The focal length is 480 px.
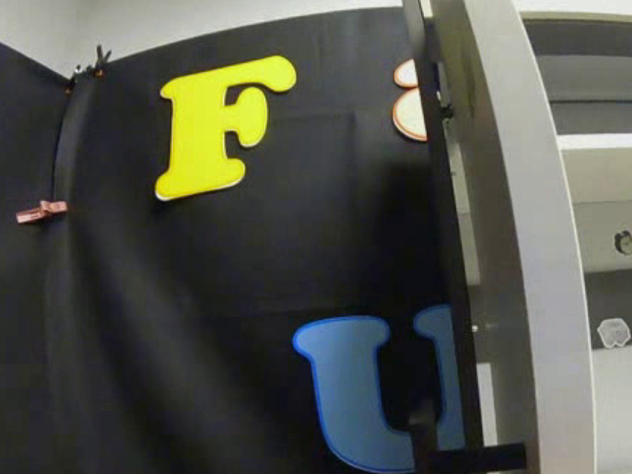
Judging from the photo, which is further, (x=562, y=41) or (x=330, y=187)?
(x=330, y=187)

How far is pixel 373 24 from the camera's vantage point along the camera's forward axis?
89.5 cm

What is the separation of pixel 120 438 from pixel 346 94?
2.635 feet

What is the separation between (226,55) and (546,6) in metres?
0.704

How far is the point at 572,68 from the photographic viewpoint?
0.488 meters

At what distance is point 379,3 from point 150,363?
926 millimetres

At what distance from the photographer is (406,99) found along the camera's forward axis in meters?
0.815

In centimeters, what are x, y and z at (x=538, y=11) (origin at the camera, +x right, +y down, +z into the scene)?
(19.4, -26.4, 37.3)

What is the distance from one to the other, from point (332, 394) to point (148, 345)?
32.0cm

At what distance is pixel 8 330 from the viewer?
2.240 ft

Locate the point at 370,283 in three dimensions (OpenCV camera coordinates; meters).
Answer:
(0.085, 0.084, 0.733)

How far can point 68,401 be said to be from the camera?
27.47 inches

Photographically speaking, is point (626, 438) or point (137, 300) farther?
point (137, 300)

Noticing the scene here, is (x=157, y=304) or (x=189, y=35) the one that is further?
(x=189, y=35)

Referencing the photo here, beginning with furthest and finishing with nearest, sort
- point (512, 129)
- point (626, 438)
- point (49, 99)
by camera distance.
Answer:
point (49, 99)
point (626, 438)
point (512, 129)

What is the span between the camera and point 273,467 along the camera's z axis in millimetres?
674

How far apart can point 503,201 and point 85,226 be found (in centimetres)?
85.0

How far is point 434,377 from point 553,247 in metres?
0.634

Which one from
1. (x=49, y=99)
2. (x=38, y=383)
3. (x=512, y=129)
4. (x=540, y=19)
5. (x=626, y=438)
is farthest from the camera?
(x=49, y=99)

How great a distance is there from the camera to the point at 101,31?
3.558 ft

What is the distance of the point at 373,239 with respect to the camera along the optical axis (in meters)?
0.752

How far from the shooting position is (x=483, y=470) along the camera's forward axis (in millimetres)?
109

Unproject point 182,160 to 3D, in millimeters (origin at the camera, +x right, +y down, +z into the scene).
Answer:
(-248, -167, 842)
